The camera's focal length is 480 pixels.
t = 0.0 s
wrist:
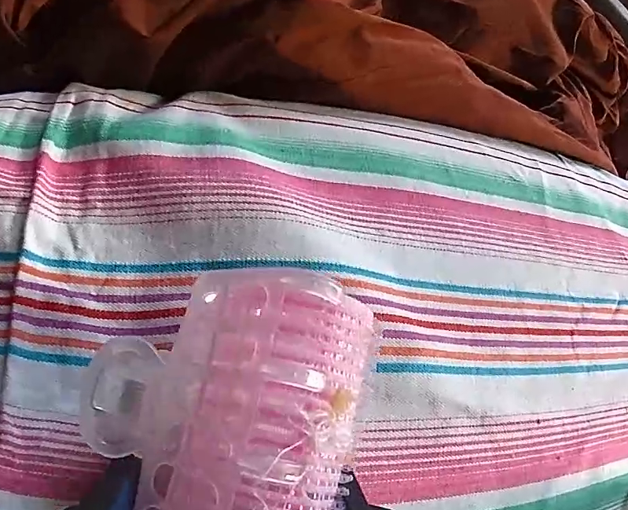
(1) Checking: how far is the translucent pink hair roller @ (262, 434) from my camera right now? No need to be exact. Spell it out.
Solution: Ninety-three millimetres
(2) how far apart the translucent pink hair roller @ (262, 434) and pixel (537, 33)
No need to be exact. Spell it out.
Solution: Three hundred seventy-four millimetres
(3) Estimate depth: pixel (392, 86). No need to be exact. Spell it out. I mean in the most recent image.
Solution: Two hundred nine millimetres
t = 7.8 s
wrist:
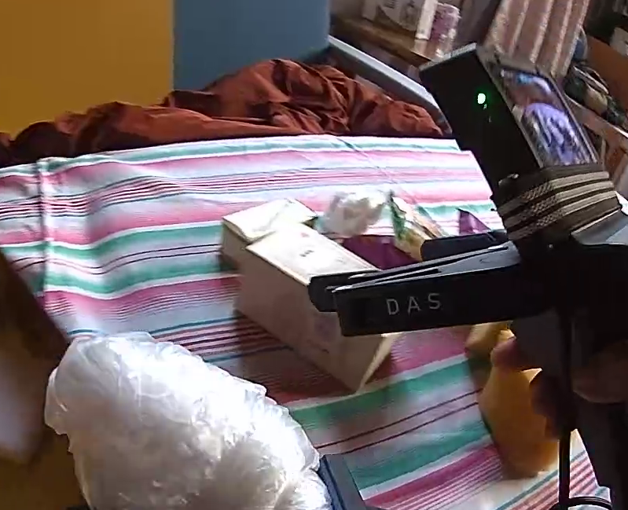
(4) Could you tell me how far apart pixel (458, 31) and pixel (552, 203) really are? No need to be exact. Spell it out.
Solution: One thousand seven hundred forty-five millimetres
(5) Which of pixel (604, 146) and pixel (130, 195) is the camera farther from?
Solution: Pixel (604, 146)
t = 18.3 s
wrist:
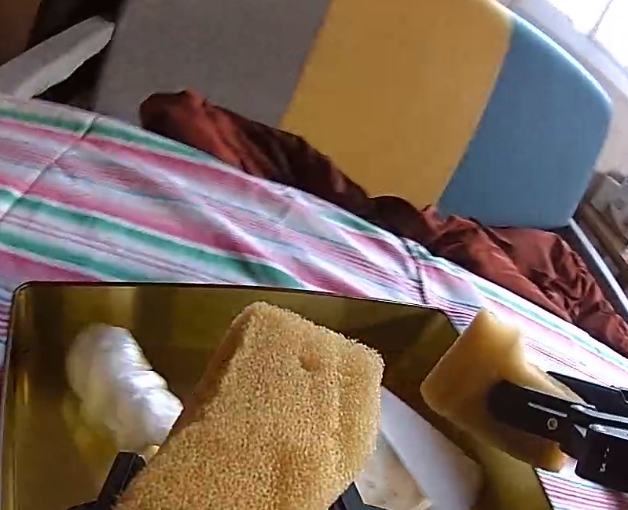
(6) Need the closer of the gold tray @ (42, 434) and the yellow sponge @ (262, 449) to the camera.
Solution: The yellow sponge
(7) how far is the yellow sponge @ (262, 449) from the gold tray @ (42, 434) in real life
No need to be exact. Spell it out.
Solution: One hundred sixty-four millimetres
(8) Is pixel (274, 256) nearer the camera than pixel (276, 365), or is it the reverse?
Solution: Pixel (276, 365)
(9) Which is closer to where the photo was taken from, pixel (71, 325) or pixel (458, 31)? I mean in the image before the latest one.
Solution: Pixel (71, 325)
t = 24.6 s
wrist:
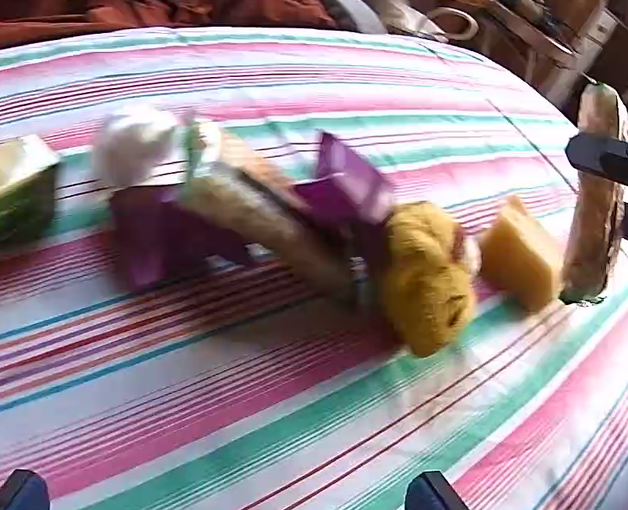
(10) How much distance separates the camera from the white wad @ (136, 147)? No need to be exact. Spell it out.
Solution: One hundred ninety-seven millimetres
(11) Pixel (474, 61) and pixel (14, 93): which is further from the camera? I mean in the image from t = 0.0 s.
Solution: Pixel (474, 61)
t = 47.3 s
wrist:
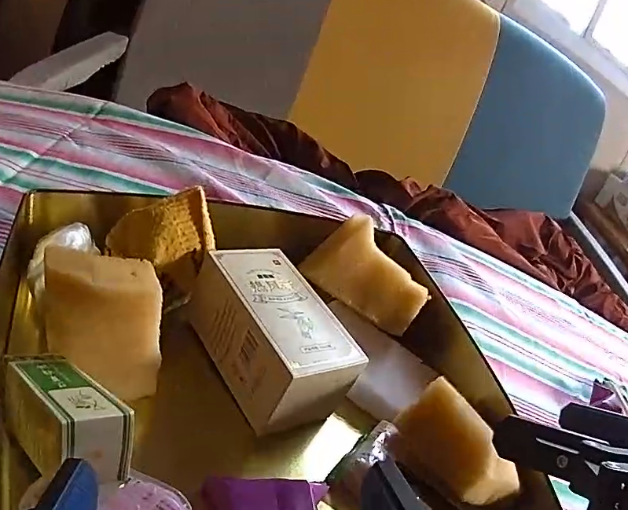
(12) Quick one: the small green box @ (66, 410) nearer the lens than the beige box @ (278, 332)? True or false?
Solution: True
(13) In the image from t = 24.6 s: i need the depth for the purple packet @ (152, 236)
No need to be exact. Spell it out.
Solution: One hundred ninety-four millimetres
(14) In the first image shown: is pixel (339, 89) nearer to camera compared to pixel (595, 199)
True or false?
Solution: True
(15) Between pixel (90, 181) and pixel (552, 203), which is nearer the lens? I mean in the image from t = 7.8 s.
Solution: Pixel (552, 203)
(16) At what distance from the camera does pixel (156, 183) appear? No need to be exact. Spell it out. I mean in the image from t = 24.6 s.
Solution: Two hundred eleven millimetres
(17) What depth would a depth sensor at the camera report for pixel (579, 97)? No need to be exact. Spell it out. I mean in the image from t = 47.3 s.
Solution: One thousand forty-seven millimetres
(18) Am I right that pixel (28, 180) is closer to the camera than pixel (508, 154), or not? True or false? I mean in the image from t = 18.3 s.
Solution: True
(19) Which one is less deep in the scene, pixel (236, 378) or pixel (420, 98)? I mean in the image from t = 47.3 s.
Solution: Pixel (236, 378)
